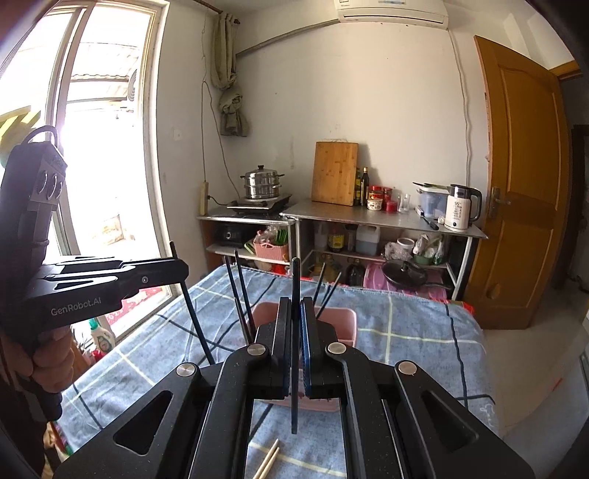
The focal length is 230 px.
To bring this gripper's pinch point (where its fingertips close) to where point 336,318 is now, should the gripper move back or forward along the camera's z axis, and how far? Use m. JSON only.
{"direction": "forward", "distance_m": 0.189}

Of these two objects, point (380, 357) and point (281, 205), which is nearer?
point (380, 357)

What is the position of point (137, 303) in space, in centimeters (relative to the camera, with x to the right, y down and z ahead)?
(-128.8, 45.8, 151.0)

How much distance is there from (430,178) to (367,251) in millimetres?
678

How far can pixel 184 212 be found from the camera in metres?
1.389

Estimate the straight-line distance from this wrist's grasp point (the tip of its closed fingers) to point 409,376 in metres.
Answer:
0.080

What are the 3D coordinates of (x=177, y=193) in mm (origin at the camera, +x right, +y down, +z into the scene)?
(-745, -351, 1304)

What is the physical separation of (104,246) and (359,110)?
13.388ft

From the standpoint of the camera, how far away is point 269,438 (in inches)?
9.29

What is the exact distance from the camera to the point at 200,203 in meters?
1.489

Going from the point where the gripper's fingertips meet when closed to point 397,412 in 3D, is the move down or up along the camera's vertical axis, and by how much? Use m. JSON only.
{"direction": "down", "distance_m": 0.017}

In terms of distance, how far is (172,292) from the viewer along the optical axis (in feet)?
4.788

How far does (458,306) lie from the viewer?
45.5cm

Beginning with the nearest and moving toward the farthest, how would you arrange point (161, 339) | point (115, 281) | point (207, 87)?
1. point (115, 281)
2. point (161, 339)
3. point (207, 87)

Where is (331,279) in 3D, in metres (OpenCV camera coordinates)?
(0.279, 0.229, 1.621)

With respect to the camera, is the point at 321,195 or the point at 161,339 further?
the point at 321,195

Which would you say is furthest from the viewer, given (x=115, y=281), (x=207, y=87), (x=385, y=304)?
(x=207, y=87)

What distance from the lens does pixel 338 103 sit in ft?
4.388

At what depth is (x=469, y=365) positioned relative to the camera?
293 millimetres

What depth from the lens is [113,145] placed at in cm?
210.0

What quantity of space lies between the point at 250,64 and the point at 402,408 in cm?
208.7

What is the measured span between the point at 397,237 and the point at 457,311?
113.0 cm

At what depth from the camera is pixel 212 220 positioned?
4.769 feet

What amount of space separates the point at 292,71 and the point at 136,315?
2.199 m

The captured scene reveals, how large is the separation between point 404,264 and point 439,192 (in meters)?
0.483

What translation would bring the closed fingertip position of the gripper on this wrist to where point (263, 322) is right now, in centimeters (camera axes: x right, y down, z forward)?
(-4.6, 7.6, 19.7)

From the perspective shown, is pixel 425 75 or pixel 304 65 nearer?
pixel 425 75
